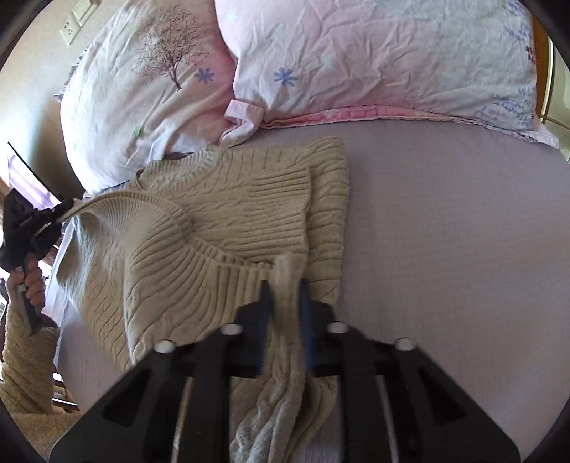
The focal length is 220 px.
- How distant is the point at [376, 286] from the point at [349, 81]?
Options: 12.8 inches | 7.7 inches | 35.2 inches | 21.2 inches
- 7.7 inches
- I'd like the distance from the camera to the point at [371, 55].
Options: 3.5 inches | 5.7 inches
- 5.7 inches
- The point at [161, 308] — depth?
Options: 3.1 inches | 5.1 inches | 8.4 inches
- 5.1 inches
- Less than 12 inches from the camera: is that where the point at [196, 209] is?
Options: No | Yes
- Yes
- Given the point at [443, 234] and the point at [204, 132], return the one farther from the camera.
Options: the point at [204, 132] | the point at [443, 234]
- the point at [204, 132]
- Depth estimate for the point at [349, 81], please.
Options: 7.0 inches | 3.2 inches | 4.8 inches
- 7.0 inches
